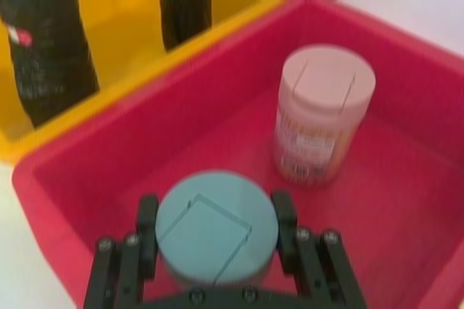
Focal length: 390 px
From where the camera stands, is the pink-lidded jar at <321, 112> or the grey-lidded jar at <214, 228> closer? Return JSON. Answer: {"value": "grey-lidded jar"}
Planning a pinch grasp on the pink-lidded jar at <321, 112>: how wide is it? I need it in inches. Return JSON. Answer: {"value_in": 1.8}
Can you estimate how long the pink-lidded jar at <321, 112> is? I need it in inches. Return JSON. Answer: {"value_in": 3.4}
